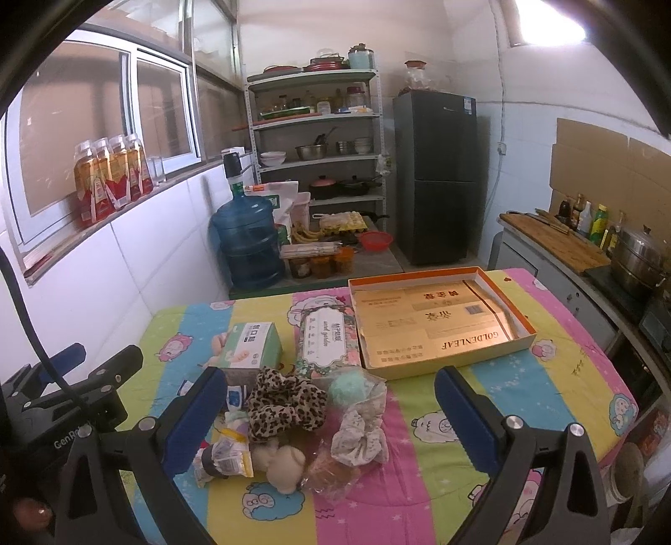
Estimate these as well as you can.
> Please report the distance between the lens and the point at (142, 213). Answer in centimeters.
51.7cm
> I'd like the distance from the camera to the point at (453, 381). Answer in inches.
3.7in
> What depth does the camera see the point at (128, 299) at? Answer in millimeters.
453mm
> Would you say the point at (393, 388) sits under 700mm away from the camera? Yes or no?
Yes
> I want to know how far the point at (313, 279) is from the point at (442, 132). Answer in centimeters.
150.0cm
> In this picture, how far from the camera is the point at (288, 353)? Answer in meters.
0.409m
